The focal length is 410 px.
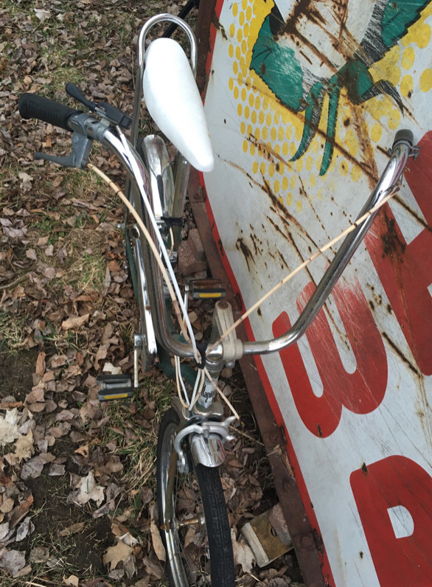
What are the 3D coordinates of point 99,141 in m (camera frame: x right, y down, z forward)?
(-0.38, -0.49, 1.33)

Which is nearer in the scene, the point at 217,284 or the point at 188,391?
the point at 188,391

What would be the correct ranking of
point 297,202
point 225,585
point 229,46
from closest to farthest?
point 225,585 → point 297,202 → point 229,46

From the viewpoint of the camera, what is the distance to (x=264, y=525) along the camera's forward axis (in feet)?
7.46

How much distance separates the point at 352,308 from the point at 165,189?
112 centimetres

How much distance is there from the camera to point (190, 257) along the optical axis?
3.03m

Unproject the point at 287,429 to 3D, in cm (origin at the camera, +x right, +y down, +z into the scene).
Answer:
(40, 75, 227)

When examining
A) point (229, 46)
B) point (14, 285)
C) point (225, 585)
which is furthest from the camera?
point (14, 285)

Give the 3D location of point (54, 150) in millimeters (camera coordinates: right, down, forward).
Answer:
(-1362, -1206, 3470)

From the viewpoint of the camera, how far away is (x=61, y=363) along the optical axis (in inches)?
104

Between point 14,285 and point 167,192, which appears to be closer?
point 167,192

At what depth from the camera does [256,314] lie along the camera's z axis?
2433 millimetres

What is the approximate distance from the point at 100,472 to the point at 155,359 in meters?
0.83

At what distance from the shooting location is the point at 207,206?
312 centimetres

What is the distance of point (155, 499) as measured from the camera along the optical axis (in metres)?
2.34

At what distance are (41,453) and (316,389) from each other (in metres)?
1.61

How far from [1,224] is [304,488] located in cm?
270

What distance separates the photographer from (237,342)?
1215 mm

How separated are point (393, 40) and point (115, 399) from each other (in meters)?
2.07

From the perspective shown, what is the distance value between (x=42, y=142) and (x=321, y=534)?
3.47 m

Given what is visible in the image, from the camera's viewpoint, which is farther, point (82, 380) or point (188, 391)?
point (82, 380)

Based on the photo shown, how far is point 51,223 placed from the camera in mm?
3138

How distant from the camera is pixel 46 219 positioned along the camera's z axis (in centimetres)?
315
